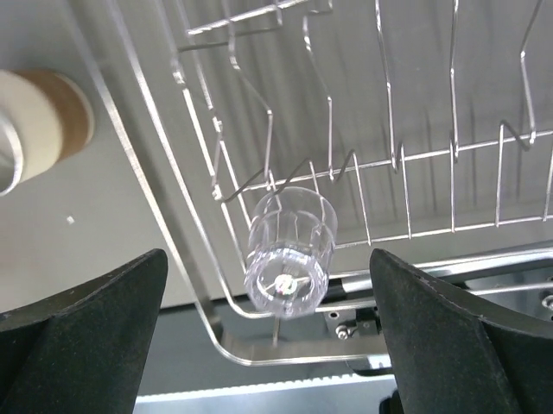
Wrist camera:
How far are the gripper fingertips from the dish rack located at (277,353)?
0.088m
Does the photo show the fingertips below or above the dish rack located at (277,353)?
above
